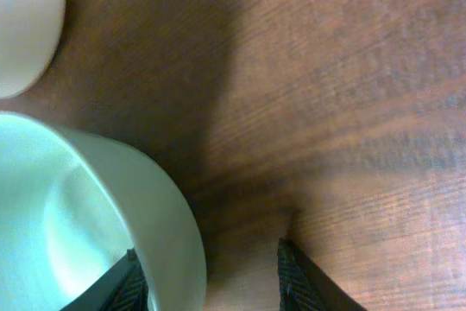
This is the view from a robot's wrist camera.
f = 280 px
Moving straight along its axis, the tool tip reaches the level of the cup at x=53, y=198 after 4.4 cm.
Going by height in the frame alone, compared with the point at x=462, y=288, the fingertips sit higher.
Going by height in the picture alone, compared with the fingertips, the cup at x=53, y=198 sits higher.
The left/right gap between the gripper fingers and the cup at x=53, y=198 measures 7.6 cm left.
